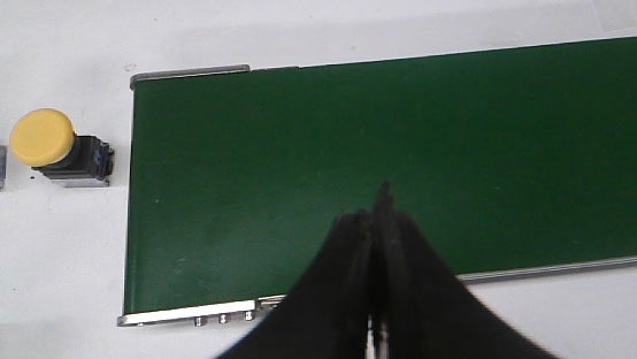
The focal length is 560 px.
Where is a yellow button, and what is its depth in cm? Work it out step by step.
Pixel: (41, 138)
Endpoints: (30, 112), (54, 161)
Span in the image = √((54 − 30)² + (161 − 112)²) = 55 px
Physical span ≈ 3.6 cm
Depth = focal length × physical span / span in the image = 560 × 3.6 / 55 = 36.7 cm
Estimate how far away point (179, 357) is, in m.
0.378
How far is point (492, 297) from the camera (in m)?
0.399
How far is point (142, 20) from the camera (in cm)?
47.1
